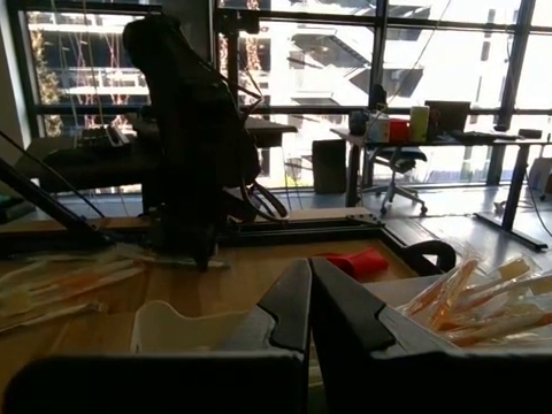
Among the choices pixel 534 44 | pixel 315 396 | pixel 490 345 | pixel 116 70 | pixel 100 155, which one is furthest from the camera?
pixel 534 44

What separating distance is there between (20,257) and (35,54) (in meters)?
3.220

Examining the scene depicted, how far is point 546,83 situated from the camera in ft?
12.121

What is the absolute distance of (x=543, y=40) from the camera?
11.704 feet

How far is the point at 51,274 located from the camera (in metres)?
0.548

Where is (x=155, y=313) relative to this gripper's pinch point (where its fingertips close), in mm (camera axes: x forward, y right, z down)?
(246, -126, 84)

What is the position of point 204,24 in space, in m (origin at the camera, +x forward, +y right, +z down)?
(1.068, -0.208, -0.527)

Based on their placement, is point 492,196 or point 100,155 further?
point 492,196

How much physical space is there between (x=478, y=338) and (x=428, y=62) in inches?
146.61

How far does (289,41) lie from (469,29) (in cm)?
174.6

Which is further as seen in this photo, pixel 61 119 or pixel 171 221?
pixel 61 119

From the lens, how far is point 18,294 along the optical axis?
49.8 centimetres

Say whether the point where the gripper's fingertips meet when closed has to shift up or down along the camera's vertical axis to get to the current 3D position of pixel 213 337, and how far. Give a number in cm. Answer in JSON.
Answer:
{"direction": "down", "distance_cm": 11.3}

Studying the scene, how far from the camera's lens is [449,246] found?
0.595 metres

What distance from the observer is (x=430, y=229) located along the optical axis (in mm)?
2986

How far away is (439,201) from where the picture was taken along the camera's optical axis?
139.93 inches

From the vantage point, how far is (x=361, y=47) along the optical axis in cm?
340.3

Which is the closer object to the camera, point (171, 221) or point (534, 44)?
point (171, 221)

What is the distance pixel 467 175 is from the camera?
12.497 ft

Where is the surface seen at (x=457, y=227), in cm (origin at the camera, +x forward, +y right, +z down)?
(304.8, 150.0, 16.7)

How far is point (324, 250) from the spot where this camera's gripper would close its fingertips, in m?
0.562

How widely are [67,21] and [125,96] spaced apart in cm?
71.3

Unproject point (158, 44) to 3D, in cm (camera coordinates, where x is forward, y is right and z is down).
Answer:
(56.2, -17.9, -24.7)

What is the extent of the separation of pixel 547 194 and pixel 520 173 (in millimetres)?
1297

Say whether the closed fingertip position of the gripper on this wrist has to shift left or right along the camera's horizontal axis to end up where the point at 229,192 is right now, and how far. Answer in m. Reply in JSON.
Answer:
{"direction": "left", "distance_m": 0.081}

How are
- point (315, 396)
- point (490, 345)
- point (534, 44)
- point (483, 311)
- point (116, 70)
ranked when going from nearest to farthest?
point (315, 396), point (490, 345), point (483, 311), point (116, 70), point (534, 44)

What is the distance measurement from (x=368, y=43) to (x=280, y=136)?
2.693m
